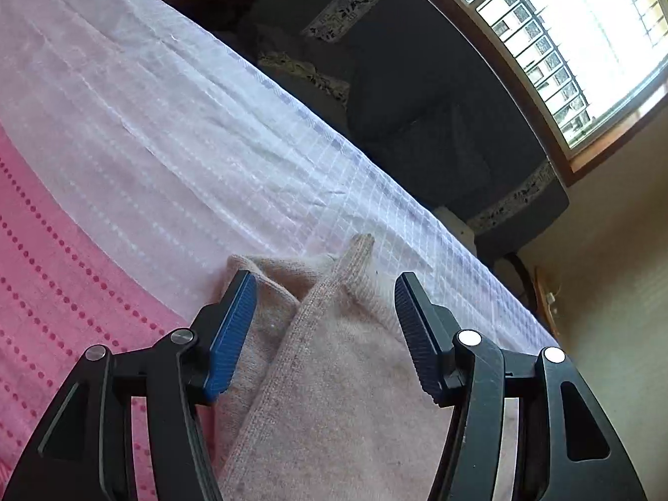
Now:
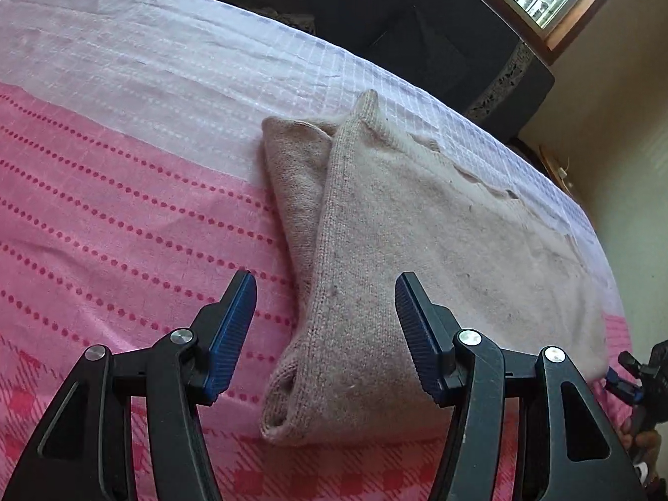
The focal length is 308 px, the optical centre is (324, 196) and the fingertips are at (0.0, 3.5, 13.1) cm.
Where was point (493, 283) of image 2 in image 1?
[425, 468]
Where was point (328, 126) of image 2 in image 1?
[303, 277]
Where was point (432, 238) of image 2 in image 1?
[373, 426]
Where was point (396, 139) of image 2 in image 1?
[379, 303]
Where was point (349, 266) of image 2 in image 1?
[265, 464]
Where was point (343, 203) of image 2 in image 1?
[281, 398]
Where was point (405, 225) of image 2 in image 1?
[347, 416]
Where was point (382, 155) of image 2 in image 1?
[352, 329]
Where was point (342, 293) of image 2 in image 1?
[248, 489]
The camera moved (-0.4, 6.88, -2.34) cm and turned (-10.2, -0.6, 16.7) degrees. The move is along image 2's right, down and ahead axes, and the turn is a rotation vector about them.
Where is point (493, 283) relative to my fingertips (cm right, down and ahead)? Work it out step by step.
Match in image 1: (425, 468)
Lens distortion: too large to triangulate
Depth by eye ≈ 20.2 cm
Right of the camera ≈ 12.9 cm
Down from the camera ≈ 6.6 cm
Offset = (right, down, depth) - fingertips = (12.9, 6.6, 20.2) - (0.0, 3.5, 13.1) = (12.9, 3.1, 7.1) cm
Would the fingertips close on that exact spot? no
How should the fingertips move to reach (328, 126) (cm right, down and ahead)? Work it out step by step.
Match in image 1: (303, 277)
Lens distortion: small
Without the rotation = (303, 277) rotated by (10.2, 0.6, -16.7) degrees = (322, 223)
Parallax in y = 223 - 126 = 97 px
Pixels from centre = 223 - 196 = 27 px
Depth = (focal length × move down - pixels from centre × move ahead) / parallax = (308 × 6.88 - 27 × (-2.34)) / 97 = (2119.04 - (-63.18)) / 97 = 2182.22 / 97 = 22.5 cm
Right of the camera = (x - centre x) × depth / focal length = (328 - 324) × 22.5 / 308 = 0.3 cm
Down from the camera = (y - centre y) × depth / focal length = (126 - 196) × 22.5 / 308 = -5.1 cm
Offset = (right, down, depth) - fingertips = (0.3, -5.1, 22.5) - (0.0, 3.5, 13.1) = (0.3, -8.6, 9.4) cm
Would the fingertips close on that exact spot? no
